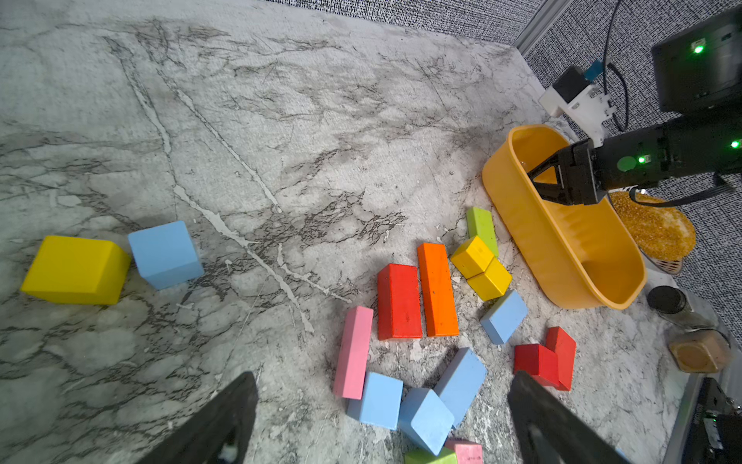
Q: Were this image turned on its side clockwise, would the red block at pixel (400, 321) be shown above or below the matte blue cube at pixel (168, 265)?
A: Below.
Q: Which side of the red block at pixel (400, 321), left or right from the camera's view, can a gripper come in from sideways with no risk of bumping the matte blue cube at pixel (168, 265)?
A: Right.
